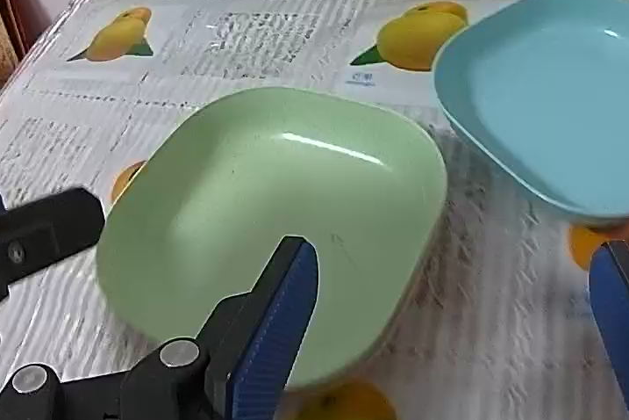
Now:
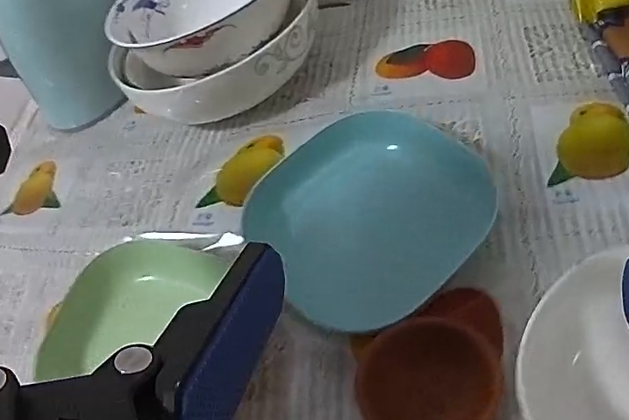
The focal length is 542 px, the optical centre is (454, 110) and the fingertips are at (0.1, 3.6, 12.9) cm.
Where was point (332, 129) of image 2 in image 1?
[532, 2]
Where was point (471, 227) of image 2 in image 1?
out of view
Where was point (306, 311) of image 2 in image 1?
[527, 184]
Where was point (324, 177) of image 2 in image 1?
[523, 51]
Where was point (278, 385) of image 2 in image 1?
[462, 288]
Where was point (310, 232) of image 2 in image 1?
[513, 104]
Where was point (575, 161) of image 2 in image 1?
out of view
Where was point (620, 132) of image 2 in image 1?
out of view
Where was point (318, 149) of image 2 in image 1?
[519, 18]
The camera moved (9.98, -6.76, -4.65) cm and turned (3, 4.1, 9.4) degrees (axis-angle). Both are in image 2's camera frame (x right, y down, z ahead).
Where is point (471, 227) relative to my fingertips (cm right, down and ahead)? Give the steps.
Match in image 1: out of view, so can't triangulate
Estimated depth ≈ 31.2 cm
Right of the camera = (x − centre x) × depth / focal length = (471 − 454) × 31.2 / 542 = 1.0 cm
Down from the camera = (y − centre y) × depth / focal length = (227 − 110) × 31.2 / 542 = 6.7 cm
From the fingertips = (right, down, depth) − fingertips = (1.0, 6.7, 31.2) − (0.1, 3.6, 12.9) = (0.9, 3.1, 18.3) cm
Between the fingers? no
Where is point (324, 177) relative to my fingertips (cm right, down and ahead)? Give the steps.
Match in image 1: (523, 51)
Lens distortion: small
Without the rotation = (523, 51) rotated by (-3, -4.1, -9.4) degrees = (476, 73)
Shift in x = 476 − 324 = 152 px
Pixels from centre = 476 − 454 = 22 px
Depth = (focal length × move right − pixels from centre × move ahead) / shift = (542 × 9.98 − 22 × (-4.65)) / 152 = (5409.16 − (-102.3)) / 152 = 5511.46 / 152 = 36.3 cm
Right of the camera ≈ -8.9 cm
Down from the camera ≈ 4.6 cm
From the fingertips = (right, down, depth) − fingertips = (-8.9, 4.6, 36.3) − (0.1, 3.6, 12.9) = (-9.0, 1.0, 23.4) cm
Between the fingers? no
